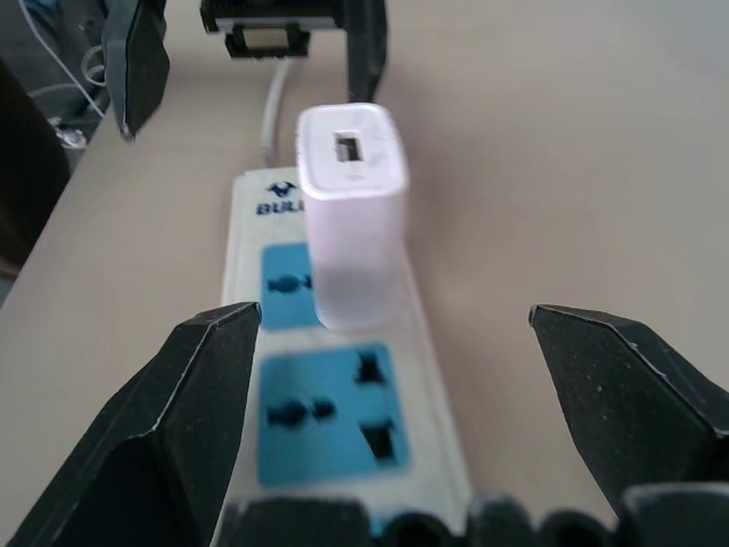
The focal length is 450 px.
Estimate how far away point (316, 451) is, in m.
0.114
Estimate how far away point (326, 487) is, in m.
0.109
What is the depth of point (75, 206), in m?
0.226
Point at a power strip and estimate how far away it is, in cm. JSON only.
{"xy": [347, 413], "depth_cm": 12.1}
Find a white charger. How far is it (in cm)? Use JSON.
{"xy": [350, 158], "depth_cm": 11.9}
